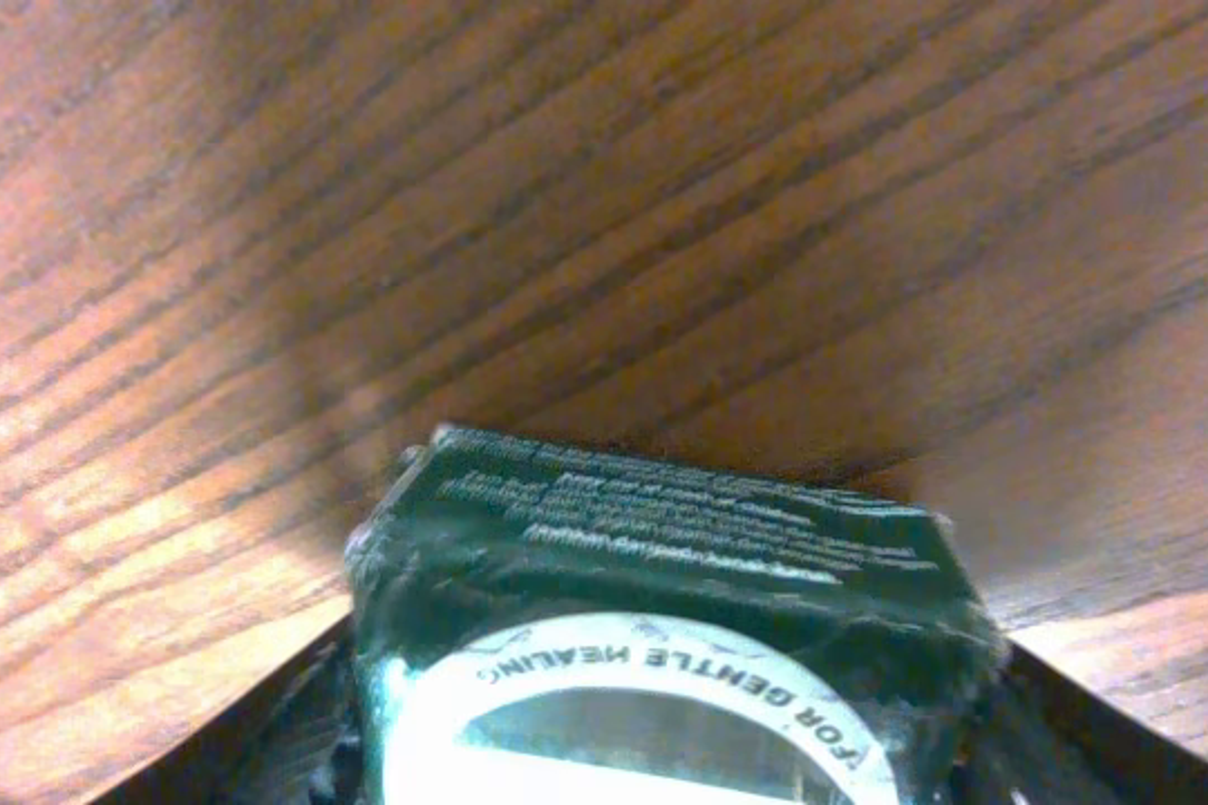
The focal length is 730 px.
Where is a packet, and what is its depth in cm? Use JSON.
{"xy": [654, 629], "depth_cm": 6.4}
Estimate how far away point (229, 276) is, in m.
0.085
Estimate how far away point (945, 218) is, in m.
0.075
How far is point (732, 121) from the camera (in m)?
0.073
